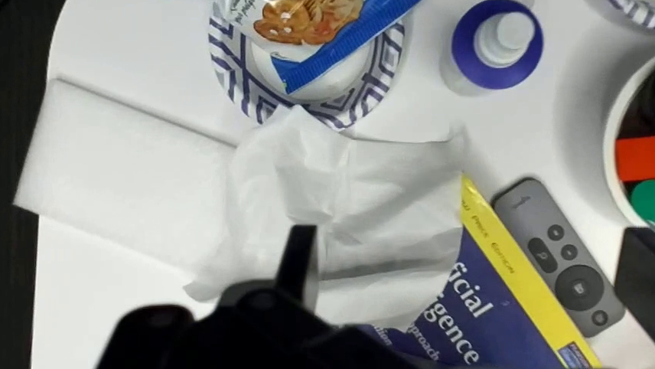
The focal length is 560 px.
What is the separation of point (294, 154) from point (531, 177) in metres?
0.195

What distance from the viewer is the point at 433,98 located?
455 mm

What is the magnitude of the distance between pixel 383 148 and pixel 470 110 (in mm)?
77

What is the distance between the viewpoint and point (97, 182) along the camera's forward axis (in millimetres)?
494

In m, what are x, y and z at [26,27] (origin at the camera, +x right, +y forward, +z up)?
(-0.679, 1.316, 0.355)

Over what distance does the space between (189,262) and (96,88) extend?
16.9cm

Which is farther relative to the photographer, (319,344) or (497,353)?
(497,353)

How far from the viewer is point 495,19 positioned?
11.47 inches

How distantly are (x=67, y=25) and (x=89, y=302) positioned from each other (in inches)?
9.58

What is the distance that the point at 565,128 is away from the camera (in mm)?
441

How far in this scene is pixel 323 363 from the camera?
0.294 ft

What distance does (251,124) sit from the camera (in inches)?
18.79

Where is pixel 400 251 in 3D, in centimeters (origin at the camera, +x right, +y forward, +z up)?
(5.6, 42.8, -5.1)

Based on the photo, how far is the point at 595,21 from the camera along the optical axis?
0.431m

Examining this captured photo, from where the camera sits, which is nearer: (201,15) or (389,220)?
(389,220)

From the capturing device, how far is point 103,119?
48.9 cm

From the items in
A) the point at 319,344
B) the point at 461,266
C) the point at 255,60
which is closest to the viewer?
the point at 319,344

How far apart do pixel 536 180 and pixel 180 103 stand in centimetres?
30.4

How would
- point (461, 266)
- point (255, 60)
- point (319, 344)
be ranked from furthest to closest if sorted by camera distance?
point (255, 60)
point (461, 266)
point (319, 344)

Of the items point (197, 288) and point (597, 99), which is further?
point (197, 288)

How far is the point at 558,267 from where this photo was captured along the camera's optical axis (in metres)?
0.445

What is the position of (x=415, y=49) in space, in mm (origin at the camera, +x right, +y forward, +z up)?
(72, 454, 110)

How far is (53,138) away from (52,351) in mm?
197
